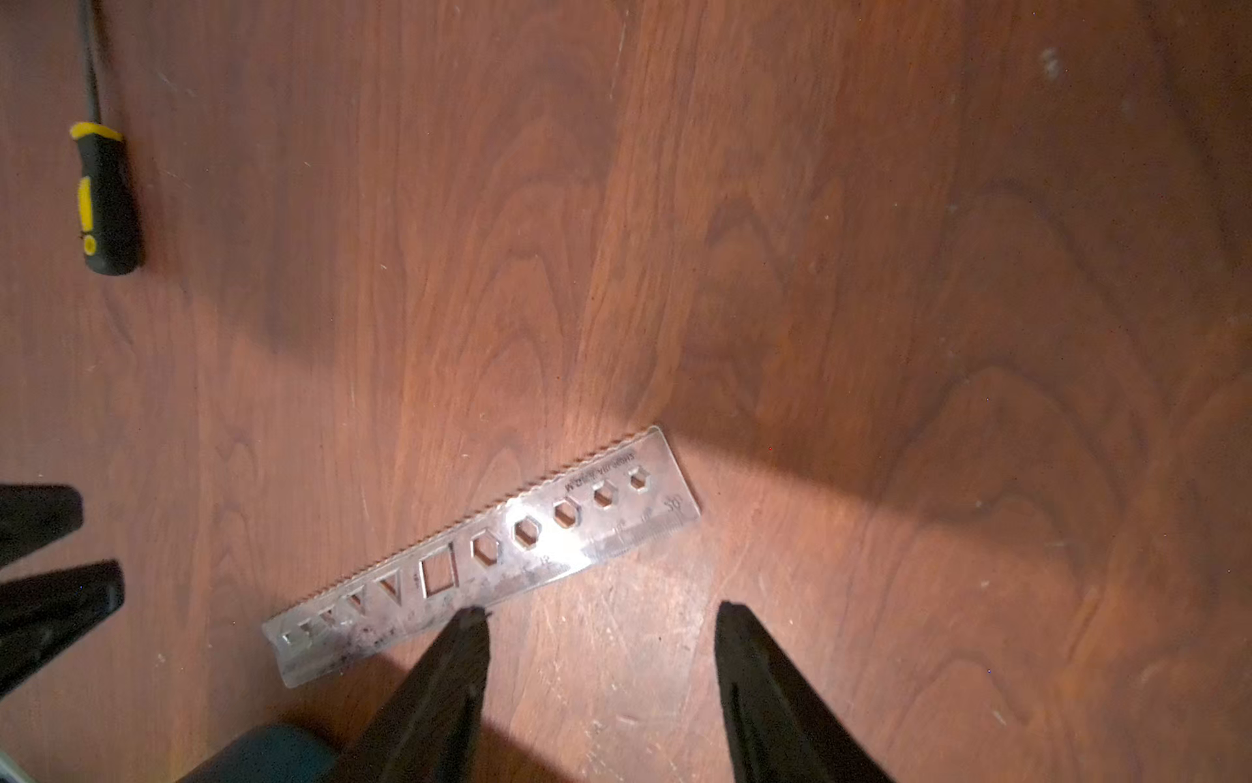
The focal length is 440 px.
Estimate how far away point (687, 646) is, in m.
0.14
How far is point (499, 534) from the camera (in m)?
0.16
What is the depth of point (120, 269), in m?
0.20
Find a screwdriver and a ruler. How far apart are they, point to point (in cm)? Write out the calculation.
Screwdriver: at (106, 202), depth ≈ 19.2 cm
Ruler: at (619, 498), depth ≈ 14.5 cm
Offset in the image plane ≈ 24.9 cm
Depth offset = 19.2 - 14.5 = 4.7 cm
Straight-line distance = √(offset in the image plane² + depth offset²) = √(24.9² + 4.7²) = 25.3 cm
